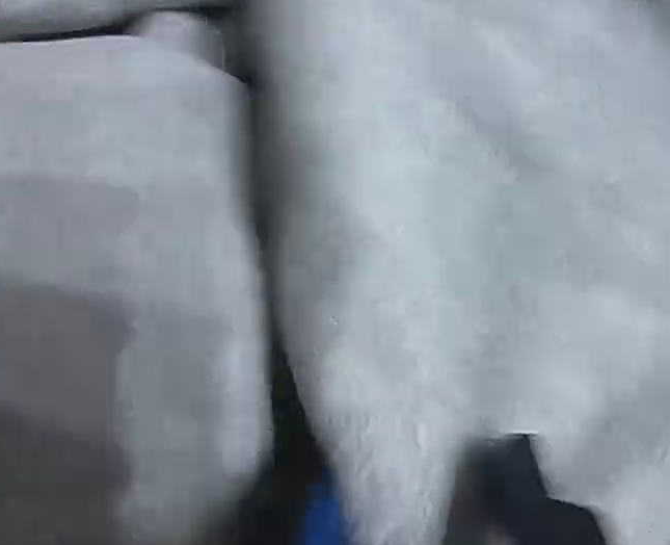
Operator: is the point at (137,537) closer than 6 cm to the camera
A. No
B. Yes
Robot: A.
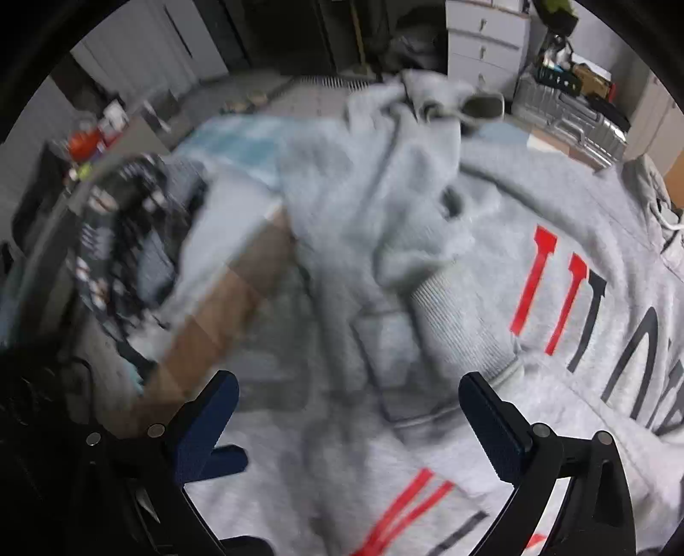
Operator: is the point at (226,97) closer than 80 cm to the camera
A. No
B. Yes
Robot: A.
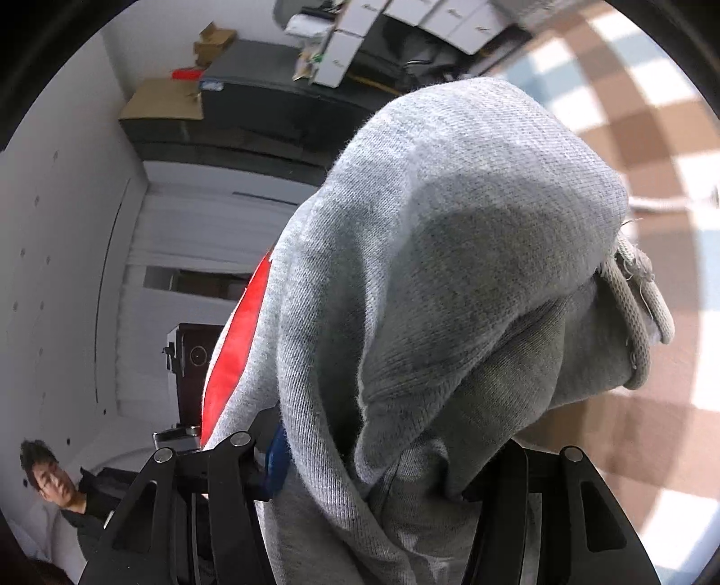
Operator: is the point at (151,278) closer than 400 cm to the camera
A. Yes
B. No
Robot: A.
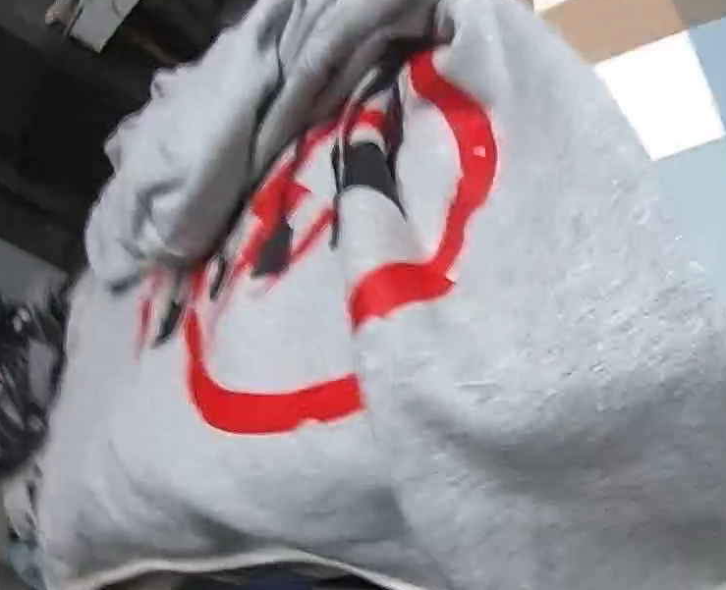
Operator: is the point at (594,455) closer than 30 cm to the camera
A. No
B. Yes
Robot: B.
